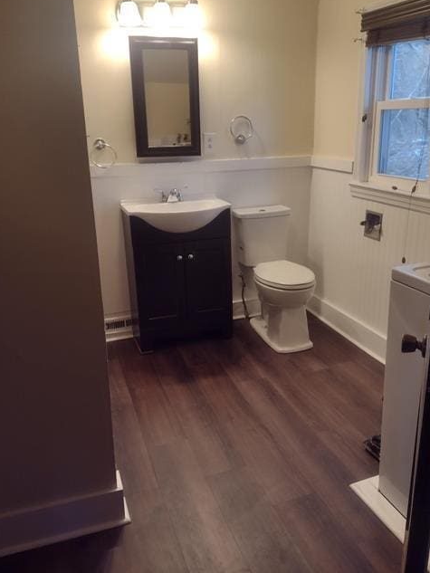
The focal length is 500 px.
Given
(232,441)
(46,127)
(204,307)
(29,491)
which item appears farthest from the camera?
(204,307)

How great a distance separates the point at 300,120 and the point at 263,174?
1.46ft

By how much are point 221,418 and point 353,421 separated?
64 centimetres

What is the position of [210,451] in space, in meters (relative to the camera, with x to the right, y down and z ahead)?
(-0.02, 0.73, 2.21)

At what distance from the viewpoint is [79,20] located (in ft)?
9.35

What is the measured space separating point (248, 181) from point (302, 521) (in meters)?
2.27

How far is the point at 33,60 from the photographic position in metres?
1.36

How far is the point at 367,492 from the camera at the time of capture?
6.30 ft

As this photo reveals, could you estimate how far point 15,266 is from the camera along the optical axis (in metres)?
1.51

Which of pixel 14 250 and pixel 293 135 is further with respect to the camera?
pixel 293 135

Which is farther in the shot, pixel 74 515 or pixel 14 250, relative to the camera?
pixel 74 515

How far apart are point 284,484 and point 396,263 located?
143 cm

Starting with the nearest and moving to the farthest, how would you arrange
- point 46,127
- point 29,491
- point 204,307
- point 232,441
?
point 46,127 → point 29,491 → point 232,441 → point 204,307

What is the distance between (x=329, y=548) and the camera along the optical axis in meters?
1.69

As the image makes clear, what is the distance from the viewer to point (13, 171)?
143cm

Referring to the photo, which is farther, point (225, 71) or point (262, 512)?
point (225, 71)

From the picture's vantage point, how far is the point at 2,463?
64.8 inches

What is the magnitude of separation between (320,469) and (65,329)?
1.20 meters

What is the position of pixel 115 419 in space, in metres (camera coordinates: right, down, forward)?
(-0.49, 0.66, 2.48)

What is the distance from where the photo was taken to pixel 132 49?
9.72 feet

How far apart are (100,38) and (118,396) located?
204 cm

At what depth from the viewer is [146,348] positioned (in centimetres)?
316

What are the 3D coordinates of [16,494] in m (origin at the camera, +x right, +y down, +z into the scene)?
(-0.67, 0.70, 1.69)
